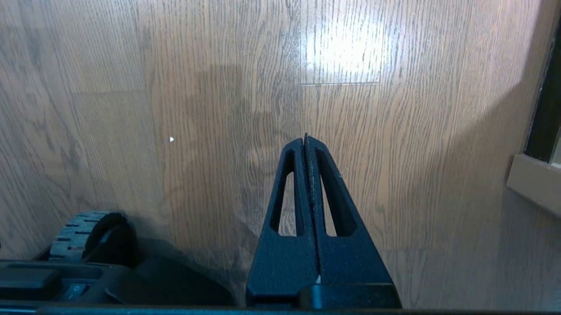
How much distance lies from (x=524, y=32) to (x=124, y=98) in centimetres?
66.0

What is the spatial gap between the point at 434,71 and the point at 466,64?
2.06 inches

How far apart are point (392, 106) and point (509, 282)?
471 millimetres

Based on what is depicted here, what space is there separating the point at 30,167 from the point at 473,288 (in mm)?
913

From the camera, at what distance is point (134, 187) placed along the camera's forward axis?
52.0 centimetres

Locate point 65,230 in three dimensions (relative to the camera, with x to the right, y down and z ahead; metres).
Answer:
(-0.333, 0.114, 0.432)

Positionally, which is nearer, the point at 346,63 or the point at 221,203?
the point at 346,63

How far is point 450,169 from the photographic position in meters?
0.500

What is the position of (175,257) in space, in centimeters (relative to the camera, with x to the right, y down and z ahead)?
(-21.0, 20.2, 56.4)

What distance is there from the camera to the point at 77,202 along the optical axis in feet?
1.752

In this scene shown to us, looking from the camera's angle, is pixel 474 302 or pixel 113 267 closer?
pixel 113 267

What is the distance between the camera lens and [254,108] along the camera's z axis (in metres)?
0.472

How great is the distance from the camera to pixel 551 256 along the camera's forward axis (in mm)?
552

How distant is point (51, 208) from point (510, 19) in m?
0.874

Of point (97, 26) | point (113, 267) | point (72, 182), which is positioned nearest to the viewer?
point (113, 267)

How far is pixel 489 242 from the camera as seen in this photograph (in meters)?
0.546

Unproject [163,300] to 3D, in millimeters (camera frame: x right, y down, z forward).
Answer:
(-160, 198, 385)

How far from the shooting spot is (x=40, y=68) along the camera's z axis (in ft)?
1.511

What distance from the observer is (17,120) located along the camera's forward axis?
489 mm

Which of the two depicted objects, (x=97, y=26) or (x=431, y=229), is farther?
(x=431, y=229)

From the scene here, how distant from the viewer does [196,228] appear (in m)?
0.541

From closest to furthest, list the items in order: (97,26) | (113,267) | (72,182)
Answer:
(113,267), (97,26), (72,182)

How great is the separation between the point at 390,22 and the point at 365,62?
0.070 meters
